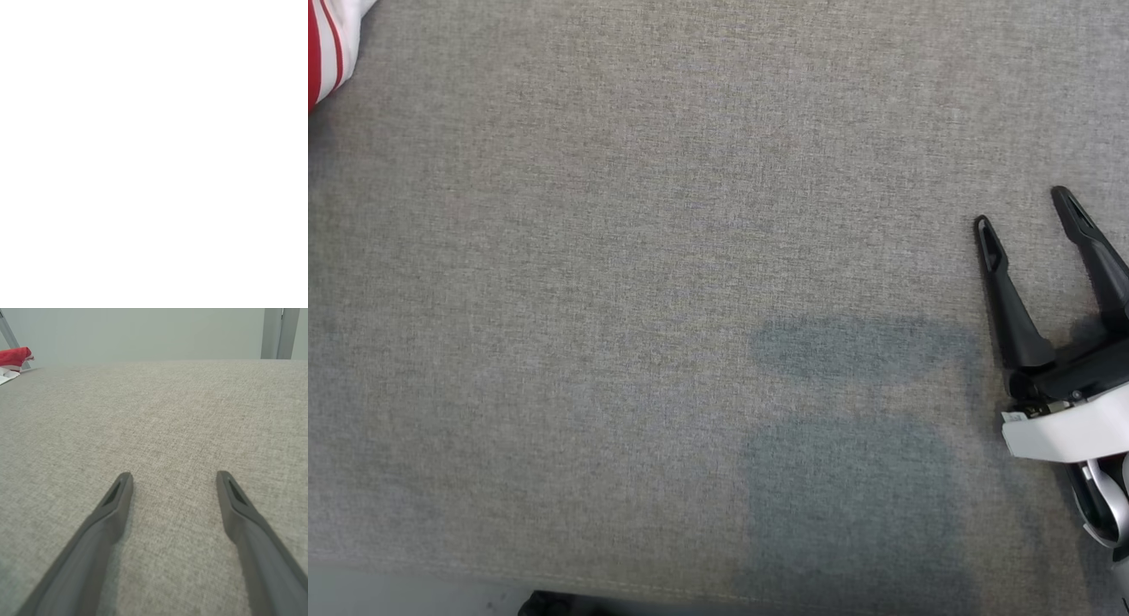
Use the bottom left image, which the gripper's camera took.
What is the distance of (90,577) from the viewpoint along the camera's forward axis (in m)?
0.065

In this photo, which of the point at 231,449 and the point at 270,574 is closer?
the point at 270,574

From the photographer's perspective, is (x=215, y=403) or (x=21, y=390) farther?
(x=21, y=390)

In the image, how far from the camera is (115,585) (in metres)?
0.077

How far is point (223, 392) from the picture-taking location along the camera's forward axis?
16.4 cm

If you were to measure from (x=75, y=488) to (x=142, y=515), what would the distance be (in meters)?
0.043

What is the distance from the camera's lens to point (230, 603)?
65mm

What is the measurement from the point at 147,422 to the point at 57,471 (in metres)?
0.067

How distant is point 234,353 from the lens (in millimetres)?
529

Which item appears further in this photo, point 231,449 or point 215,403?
point 215,403

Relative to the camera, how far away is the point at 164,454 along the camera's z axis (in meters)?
0.120

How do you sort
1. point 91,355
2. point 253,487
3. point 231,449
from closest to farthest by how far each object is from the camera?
1. point 253,487
2. point 231,449
3. point 91,355

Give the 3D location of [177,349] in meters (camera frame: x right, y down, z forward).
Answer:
(0.069, -0.322, 0.598)

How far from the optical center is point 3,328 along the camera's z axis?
2.894ft

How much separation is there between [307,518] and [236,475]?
0.034 metres

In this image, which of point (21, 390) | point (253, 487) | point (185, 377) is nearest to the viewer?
point (253, 487)

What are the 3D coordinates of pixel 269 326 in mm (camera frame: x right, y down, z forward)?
(263, -308, 455)

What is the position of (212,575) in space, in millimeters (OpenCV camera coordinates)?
(20, 40, 72)

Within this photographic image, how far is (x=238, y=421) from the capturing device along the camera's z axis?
0.131 m

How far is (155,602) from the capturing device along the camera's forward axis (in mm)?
69

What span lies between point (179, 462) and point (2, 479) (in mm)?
111

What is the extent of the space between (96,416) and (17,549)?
0.110 meters

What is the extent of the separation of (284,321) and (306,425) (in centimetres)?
47.9
